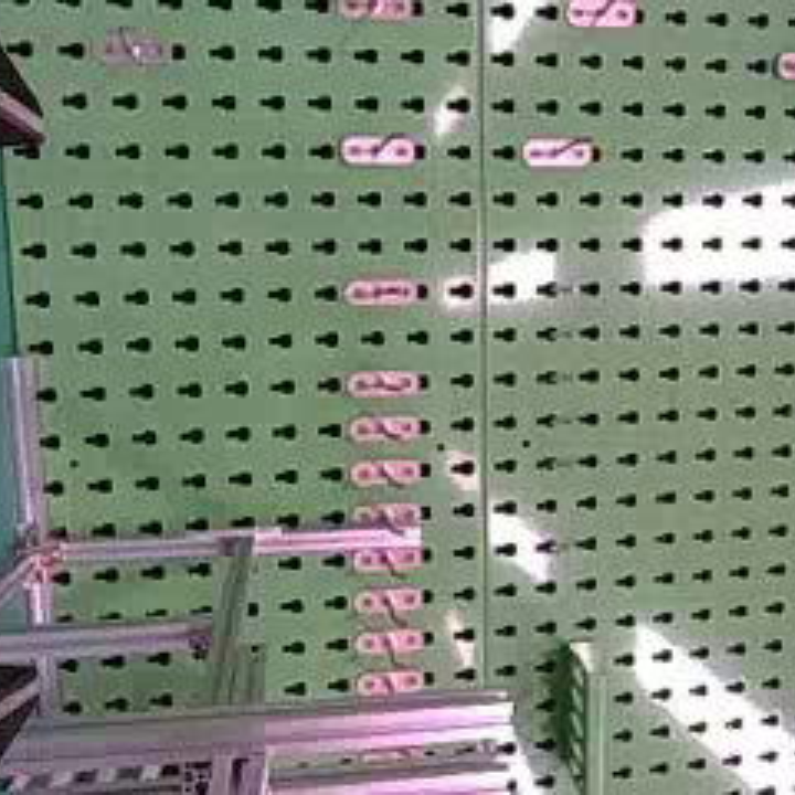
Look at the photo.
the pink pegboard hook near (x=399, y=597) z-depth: 33 inches
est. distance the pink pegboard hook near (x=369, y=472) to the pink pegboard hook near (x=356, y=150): 14 inches
